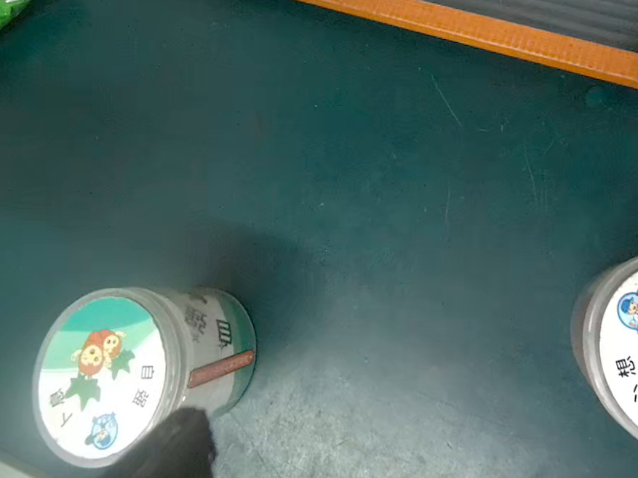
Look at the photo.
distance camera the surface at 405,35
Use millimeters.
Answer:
358 mm.
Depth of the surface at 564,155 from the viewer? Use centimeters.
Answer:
30.6 cm.
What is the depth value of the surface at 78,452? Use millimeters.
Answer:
306 mm.
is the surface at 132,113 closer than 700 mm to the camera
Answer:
Yes.
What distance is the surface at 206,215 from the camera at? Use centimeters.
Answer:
40.0 cm.
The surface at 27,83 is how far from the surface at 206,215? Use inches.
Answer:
8.4 in.
